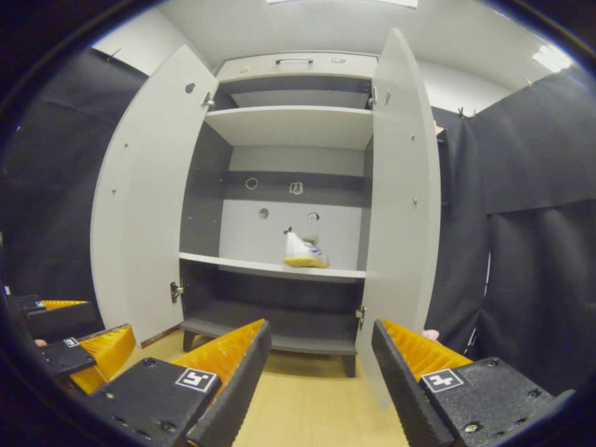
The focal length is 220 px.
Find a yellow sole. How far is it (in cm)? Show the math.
Pixel: (294, 260)
Edges: (284, 261), (324, 262)
Size in the image = sqrt((324 - 284)**2 + (262 - 261)**2) = 40 px
Real size ~ 8.6 cm
Distance = focal length * real size / size in the image = 220 * 8.6 / 40 = 47.3 cm
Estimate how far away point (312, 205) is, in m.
0.740
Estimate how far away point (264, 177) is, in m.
0.746
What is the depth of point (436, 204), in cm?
21.1
